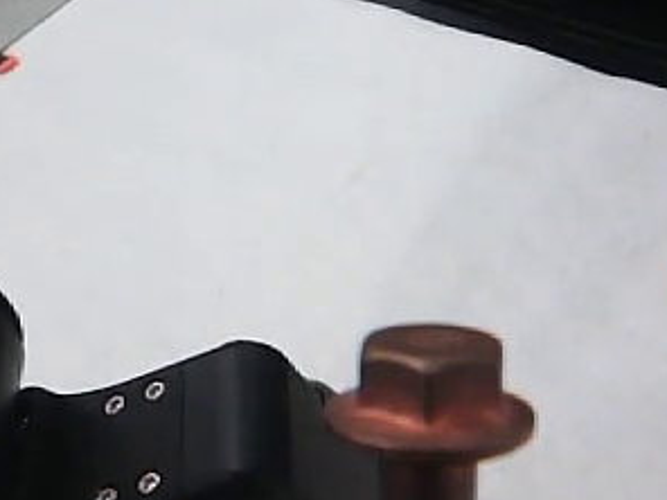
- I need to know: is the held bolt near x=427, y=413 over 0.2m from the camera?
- no
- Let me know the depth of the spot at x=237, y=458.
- 24.3cm
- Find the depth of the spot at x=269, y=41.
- 75.7cm
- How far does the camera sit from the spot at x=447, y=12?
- 74.1cm
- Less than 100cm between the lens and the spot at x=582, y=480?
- yes
